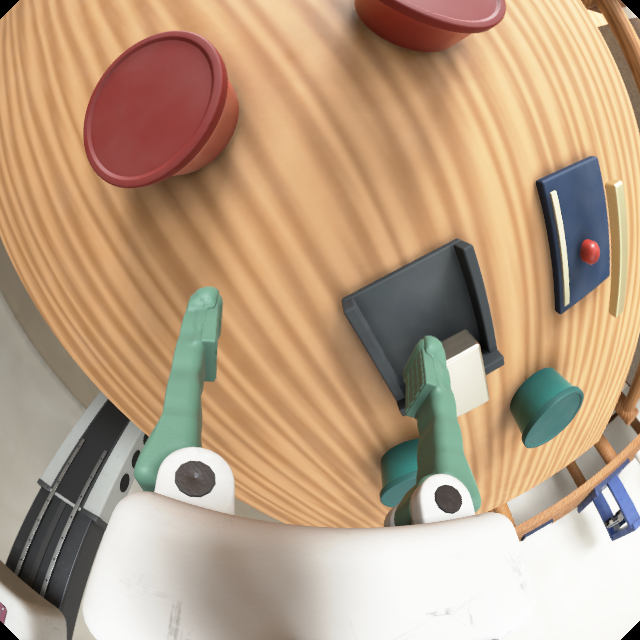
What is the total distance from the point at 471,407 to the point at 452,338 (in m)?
0.07

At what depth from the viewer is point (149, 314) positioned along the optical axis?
21.9cm

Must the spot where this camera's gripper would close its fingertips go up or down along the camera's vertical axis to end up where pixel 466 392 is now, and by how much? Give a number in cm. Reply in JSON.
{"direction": "down", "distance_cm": 5.3}

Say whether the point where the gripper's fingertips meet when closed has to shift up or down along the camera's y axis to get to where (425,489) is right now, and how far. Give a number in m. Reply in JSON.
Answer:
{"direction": "down", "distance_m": 0.037}

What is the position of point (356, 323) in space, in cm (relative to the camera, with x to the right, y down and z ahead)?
(2.7, 0.3, 19.4)

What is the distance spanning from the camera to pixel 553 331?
23.0 cm

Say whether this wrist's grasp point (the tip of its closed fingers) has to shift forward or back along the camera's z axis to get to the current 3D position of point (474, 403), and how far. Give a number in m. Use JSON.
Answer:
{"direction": "forward", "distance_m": 0.066}

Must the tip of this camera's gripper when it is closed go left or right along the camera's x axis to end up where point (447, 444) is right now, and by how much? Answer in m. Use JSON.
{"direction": "right", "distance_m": 0.043}

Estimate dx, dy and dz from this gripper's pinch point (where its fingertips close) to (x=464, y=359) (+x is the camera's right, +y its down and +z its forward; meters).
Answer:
(0.108, 0.022, 0.042)

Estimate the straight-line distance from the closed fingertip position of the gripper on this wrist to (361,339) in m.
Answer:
0.07

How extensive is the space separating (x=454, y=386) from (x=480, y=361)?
2.9 cm

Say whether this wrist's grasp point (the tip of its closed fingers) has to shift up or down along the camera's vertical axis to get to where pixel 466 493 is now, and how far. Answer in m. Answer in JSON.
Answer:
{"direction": "down", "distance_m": 0.042}

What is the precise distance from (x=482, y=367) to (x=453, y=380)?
2.7 cm

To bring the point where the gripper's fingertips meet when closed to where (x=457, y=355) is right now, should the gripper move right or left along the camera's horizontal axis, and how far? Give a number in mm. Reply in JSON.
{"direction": "right", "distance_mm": 102}

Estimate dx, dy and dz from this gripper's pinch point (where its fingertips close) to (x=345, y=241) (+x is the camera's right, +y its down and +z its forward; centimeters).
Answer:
(1.9, -6.7, 5.6)

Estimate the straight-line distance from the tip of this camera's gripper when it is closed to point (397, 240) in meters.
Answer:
0.11

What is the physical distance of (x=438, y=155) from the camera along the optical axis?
0.517ft

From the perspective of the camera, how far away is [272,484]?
361mm

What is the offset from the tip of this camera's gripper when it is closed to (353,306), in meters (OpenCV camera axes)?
(0.024, -0.018, 0.054)

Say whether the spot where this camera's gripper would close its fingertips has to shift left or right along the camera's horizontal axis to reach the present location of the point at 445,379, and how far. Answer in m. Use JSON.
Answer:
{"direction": "right", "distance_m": 0.058}
